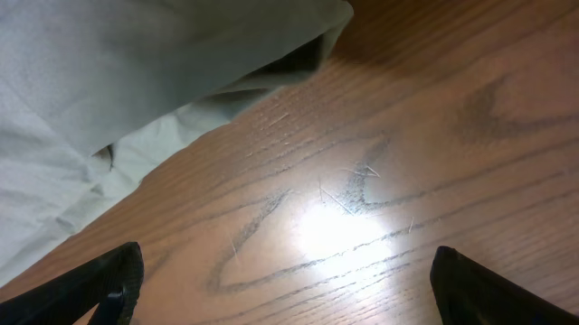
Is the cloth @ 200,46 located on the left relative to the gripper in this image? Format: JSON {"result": true}
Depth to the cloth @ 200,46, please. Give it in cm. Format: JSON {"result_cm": 13.0}
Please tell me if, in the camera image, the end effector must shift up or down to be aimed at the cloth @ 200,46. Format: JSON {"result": "up"}
